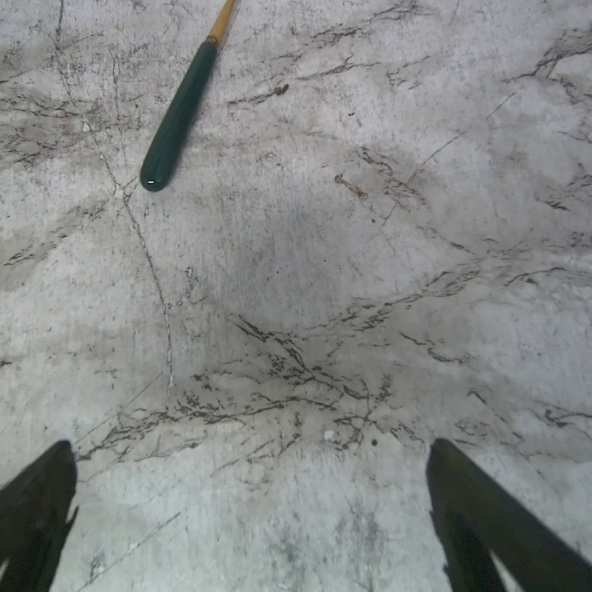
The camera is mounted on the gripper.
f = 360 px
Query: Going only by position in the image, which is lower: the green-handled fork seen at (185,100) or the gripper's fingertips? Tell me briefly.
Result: The gripper's fingertips are lower in the image.
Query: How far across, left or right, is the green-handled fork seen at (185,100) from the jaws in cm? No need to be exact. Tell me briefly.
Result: About 4 cm to the left, I think.
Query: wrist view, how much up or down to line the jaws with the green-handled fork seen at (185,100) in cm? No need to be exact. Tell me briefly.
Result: Offset is 7 cm up.
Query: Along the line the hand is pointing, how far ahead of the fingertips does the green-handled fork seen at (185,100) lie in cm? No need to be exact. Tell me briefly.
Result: Around 14 cm forward.
